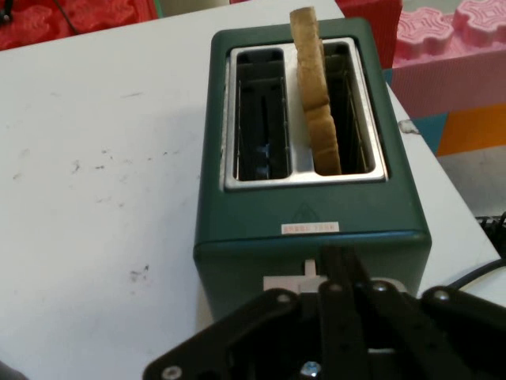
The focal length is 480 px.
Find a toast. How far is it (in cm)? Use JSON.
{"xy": [315, 95], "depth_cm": 27.2}
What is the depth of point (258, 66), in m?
0.37
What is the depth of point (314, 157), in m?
0.29
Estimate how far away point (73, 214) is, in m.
0.48
